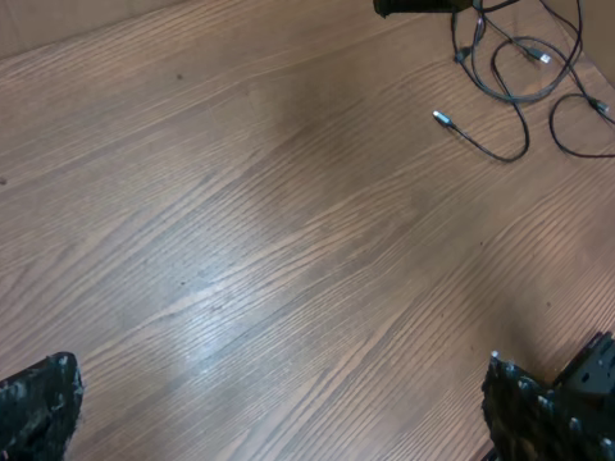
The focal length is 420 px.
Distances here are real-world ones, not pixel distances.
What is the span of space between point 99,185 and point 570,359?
0.68 m

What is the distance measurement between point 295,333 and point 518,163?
1.531ft

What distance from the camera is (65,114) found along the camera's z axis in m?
0.50

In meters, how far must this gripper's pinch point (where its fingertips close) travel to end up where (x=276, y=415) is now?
0.41

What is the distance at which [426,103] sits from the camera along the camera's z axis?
0.68m

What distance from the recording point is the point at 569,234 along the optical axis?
67.4 centimetres

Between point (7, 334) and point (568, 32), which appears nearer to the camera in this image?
point (7, 334)

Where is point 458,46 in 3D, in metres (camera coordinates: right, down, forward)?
(0.262, -0.321, 0.735)

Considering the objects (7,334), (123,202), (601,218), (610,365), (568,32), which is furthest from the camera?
(568,32)

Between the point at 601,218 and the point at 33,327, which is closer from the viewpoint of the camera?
the point at 33,327

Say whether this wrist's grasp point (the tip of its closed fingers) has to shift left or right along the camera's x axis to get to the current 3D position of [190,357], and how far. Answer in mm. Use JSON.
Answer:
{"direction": "left", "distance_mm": 126}

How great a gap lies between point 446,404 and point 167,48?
0.60m

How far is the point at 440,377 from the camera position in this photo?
0.54m

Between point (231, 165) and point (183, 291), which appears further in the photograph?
point (231, 165)

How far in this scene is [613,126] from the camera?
2.571 feet

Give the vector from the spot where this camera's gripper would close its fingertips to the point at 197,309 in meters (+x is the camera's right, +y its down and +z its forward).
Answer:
(-0.122, 0.058, 0.383)

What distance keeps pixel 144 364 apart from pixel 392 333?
301 millimetres

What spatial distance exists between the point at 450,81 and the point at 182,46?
43.4cm

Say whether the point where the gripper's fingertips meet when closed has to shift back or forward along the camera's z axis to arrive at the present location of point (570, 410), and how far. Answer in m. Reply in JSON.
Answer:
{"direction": "back", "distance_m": 0.023}

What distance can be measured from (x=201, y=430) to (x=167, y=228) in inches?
9.11

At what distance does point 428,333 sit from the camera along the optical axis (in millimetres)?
552

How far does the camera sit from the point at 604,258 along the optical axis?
0.68 m

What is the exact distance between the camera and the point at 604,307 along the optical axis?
0.65 m

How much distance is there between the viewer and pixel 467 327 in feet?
1.88

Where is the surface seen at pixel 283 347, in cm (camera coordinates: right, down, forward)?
(-2.9, 13.9, 49.3)

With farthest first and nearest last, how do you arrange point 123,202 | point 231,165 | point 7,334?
point 231,165 → point 123,202 → point 7,334

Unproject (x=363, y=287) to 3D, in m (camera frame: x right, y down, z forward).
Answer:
(0.072, 0.074, 0.546)
